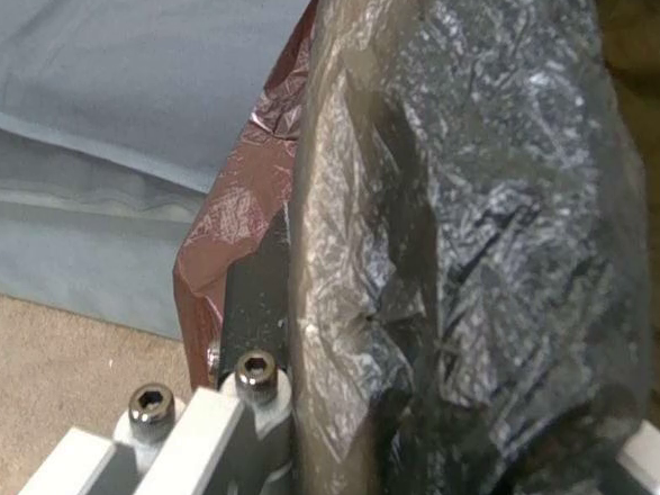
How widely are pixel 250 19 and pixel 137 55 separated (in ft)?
0.294

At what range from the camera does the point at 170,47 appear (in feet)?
1.320

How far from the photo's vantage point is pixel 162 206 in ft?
1.460

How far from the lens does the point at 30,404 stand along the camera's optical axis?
610 millimetres

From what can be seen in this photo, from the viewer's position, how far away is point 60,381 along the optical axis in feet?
2.036

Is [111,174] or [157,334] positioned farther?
[157,334]

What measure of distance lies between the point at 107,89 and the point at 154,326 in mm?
280

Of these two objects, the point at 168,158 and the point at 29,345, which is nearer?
the point at 168,158

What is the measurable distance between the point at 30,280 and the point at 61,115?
1.012 feet

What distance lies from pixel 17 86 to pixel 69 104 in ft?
0.168

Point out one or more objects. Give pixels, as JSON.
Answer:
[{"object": "crinkled black bag liner", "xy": [464, 215]}]

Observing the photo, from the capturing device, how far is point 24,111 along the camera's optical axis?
1.378 ft

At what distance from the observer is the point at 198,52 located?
39.5cm

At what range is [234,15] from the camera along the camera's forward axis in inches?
16.32

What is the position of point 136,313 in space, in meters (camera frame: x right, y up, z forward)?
(-0.225, -0.058, 0.622)

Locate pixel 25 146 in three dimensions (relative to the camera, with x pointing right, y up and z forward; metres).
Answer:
(-0.264, 0.065, 0.445)

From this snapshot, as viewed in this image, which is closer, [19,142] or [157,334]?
[19,142]

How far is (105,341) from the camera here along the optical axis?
0.644 meters
